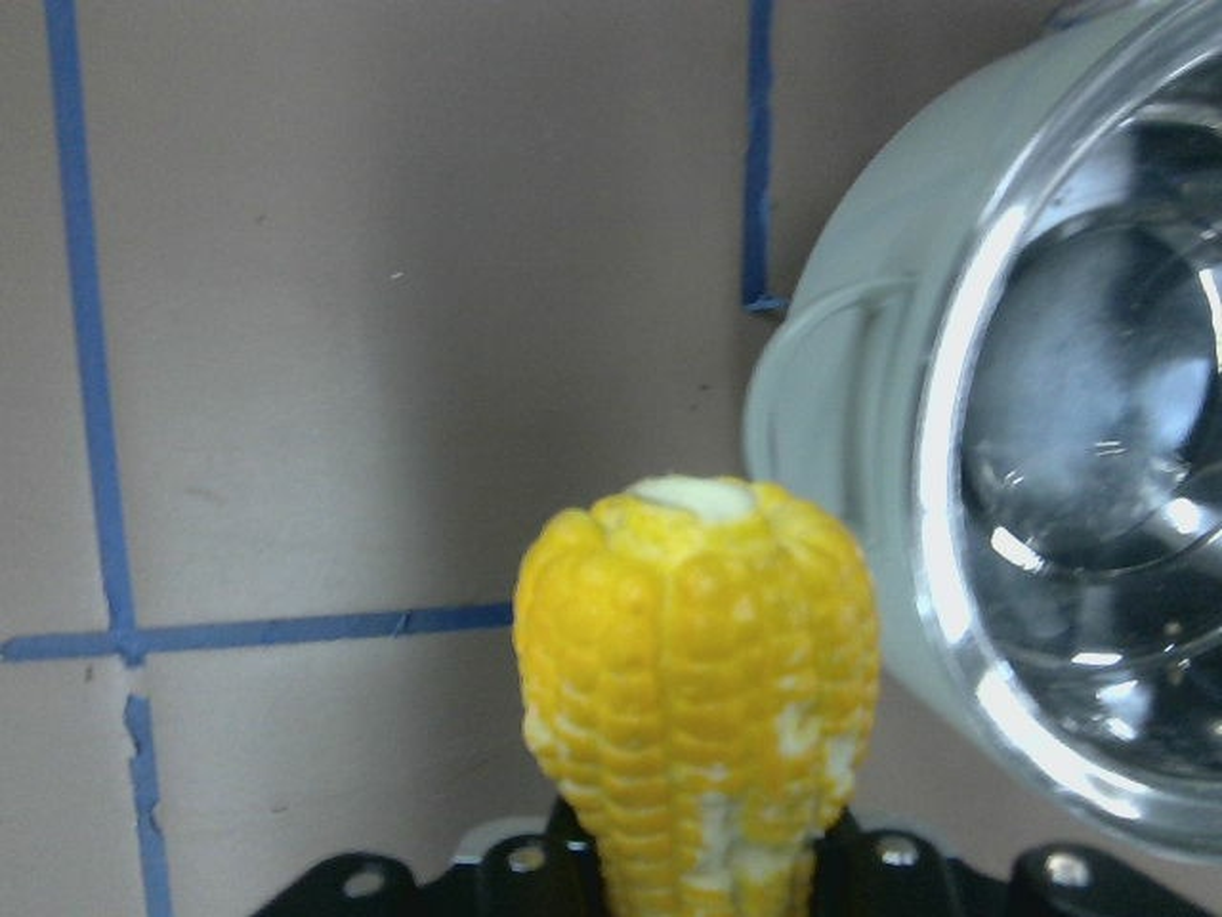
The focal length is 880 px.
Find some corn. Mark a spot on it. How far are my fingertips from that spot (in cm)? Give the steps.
Where the fingertips would meet: at (684, 778), depth ≈ 16.0 cm
Corn: at (697, 629), depth ≈ 10.9 cm
Forward = object depth − fingertip depth = 10.9 − 16.0 = -5.1 cm
Right of the fingertips ≈ -0.2 cm
Down from the fingertips ≈ -3.7 cm
Total distance = √(forward² + right² + down²) = √((-5.1)² + (-0.2)² + (-3.7)²) = 6.3 cm
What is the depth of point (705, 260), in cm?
34.4
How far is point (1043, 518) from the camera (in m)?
0.343
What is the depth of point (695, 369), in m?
0.350
